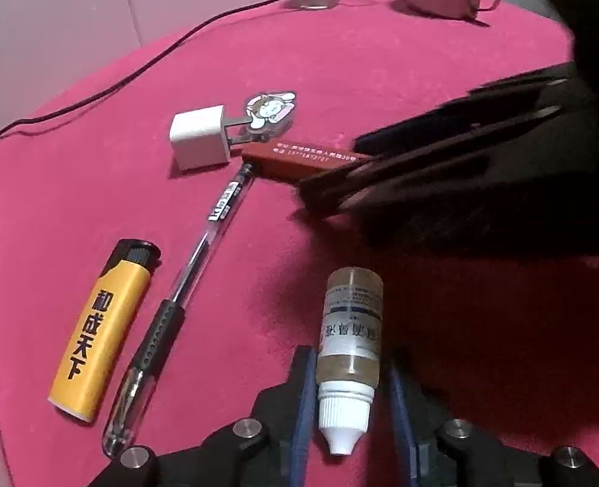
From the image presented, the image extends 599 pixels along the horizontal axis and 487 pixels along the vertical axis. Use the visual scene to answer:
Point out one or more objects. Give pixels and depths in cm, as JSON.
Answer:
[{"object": "worktop", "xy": [415, 75], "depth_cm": 25.1}, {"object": "dropper bottle", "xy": [349, 354], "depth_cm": 10.5}]

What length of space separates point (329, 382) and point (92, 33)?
416 millimetres

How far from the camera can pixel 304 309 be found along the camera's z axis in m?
0.138

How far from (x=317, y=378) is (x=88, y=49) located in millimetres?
411

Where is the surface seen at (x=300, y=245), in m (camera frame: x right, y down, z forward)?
(0.000, 0.001, 0.157)

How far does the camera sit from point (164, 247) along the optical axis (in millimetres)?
165

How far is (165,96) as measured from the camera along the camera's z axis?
0.867 ft

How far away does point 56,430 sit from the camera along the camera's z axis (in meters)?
0.112

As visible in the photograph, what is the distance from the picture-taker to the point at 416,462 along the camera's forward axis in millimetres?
66

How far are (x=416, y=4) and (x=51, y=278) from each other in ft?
1.445

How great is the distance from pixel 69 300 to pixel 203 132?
4.11 inches

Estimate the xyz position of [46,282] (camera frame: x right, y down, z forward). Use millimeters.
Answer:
(-132, 17, 160)

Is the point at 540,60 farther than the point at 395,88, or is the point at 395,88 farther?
the point at 540,60

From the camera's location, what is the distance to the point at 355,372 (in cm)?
10.2

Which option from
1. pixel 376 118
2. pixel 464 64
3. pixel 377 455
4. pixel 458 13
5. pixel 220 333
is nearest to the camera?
pixel 377 455

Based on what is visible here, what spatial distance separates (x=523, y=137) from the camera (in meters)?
0.069

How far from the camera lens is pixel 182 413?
4.57 inches

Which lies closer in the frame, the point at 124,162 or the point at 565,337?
the point at 565,337
